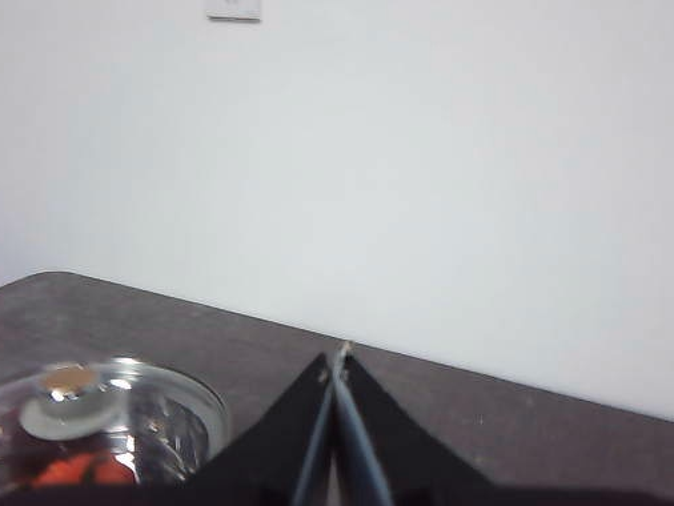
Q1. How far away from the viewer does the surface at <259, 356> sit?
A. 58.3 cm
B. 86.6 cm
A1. B. 86.6 cm

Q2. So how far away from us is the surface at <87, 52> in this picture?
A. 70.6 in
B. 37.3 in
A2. B. 37.3 in

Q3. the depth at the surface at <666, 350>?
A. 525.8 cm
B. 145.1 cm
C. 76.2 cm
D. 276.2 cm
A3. C. 76.2 cm

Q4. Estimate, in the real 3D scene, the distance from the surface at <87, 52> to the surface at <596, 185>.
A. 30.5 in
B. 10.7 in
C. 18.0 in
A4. A. 30.5 in

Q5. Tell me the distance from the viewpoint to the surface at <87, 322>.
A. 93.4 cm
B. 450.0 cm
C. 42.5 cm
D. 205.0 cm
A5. A. 93.4 cm

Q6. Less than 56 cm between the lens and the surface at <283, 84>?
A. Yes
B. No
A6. B. No

